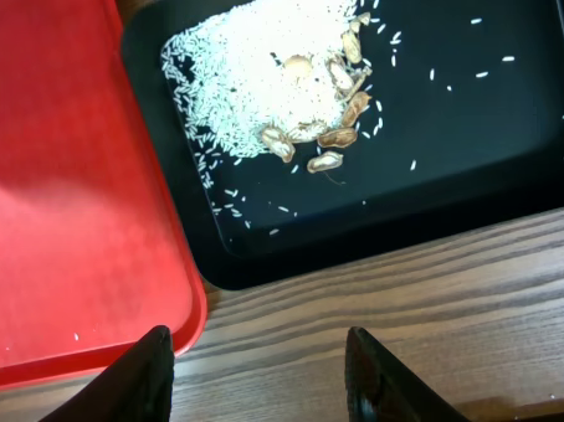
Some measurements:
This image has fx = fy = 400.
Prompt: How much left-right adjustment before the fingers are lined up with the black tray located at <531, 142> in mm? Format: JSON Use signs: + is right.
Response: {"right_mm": 173}

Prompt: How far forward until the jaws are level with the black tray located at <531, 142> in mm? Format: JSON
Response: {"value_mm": 176}

